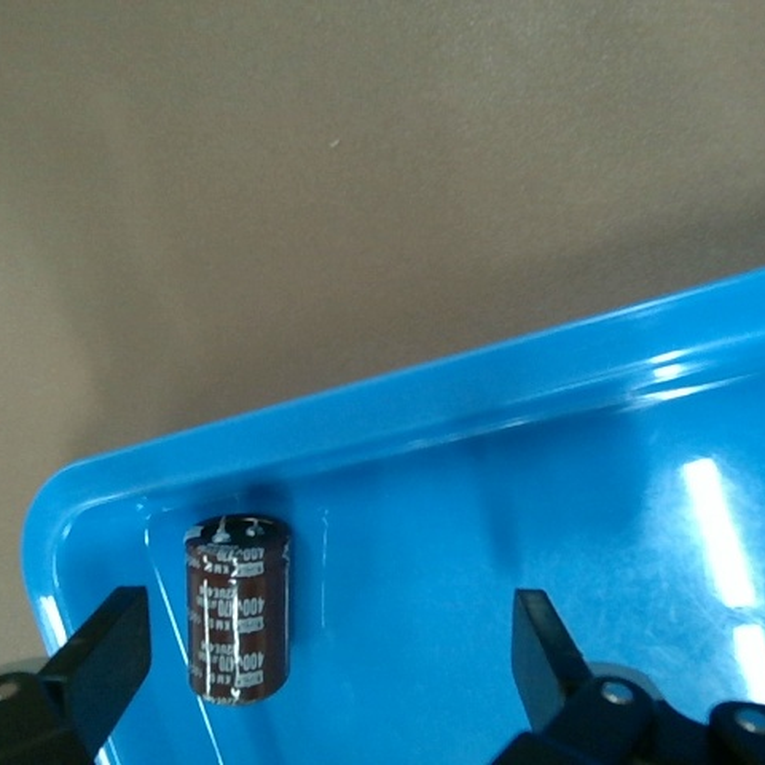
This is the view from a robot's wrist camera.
What size is the capacitor at (x=238, y=606) along its longest edge?
(a) 0.028 m (b) 0.052 m
Answer:
b
From the camera, how far is the capacitor at (x=238, y=606)?
(a) 0.119 m (b) 0.085 m (c) 0.166 m
Answer:
c
will need to grip the capacitor at (x=238, y=606), how wide is it
(a) 0.057 m (b) 0.235 m (c) 0.115 m (d) 0.028 m
Answer:
d
